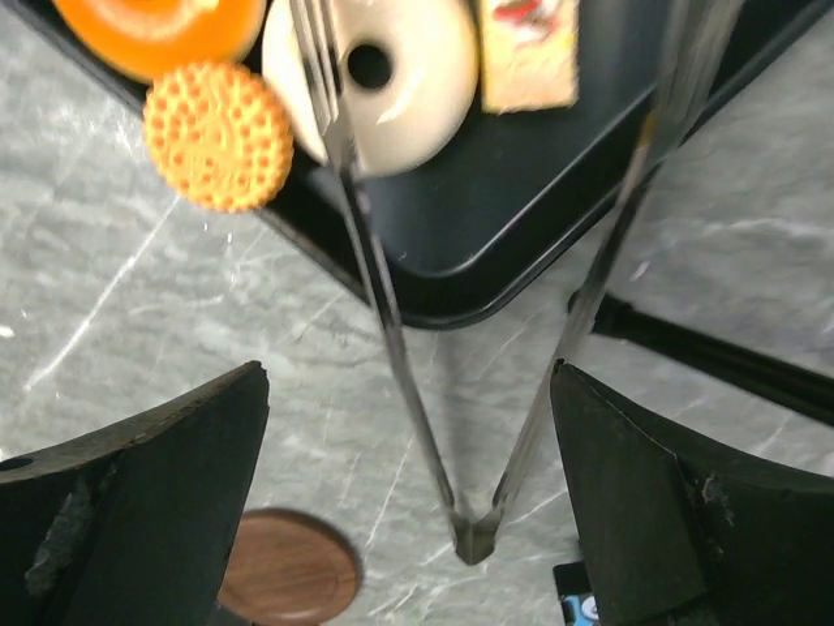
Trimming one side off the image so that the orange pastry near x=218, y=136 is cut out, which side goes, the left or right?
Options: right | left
left
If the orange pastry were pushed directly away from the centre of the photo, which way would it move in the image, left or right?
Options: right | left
left
